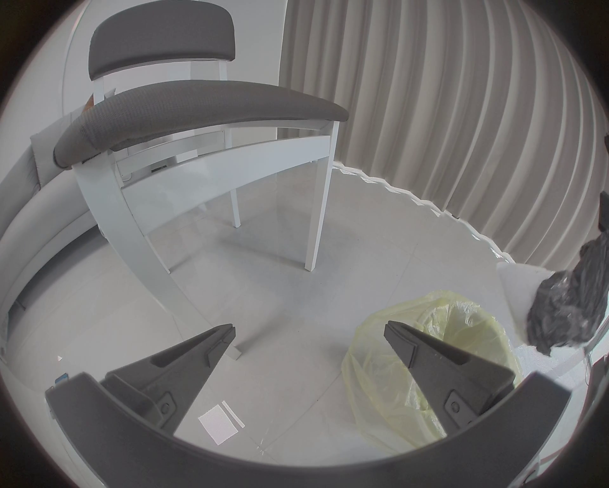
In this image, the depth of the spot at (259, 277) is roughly 49.8 cm.
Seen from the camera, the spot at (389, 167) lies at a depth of 117.1 cm.
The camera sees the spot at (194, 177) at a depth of 10.9 cm.
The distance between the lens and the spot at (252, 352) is 33.6 cm.
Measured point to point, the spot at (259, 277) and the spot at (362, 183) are 107.6 cm apart.
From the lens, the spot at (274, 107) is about 11.8 cm away.
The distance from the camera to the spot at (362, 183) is 119.1 cm.
